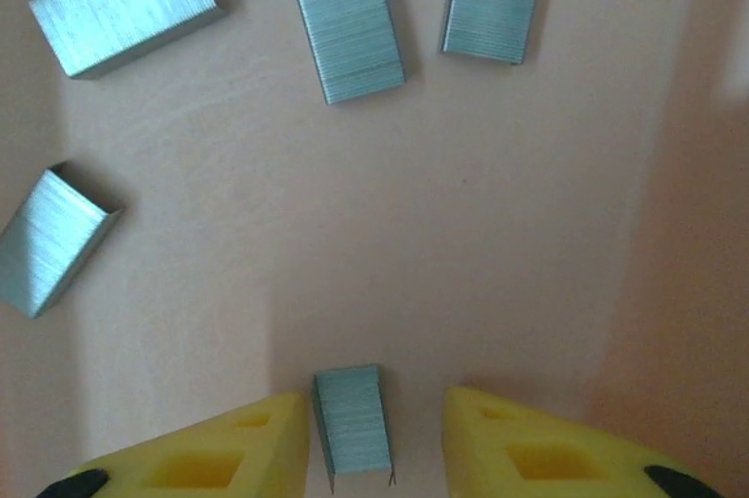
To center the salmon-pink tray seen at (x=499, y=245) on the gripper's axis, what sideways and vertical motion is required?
Right by 22 mm and up by 30 mm.

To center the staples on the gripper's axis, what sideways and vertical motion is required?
Left by 5 mm and up by 69 mm.

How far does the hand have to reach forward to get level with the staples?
11 mm.

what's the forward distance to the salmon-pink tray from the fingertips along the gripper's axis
9 mm.

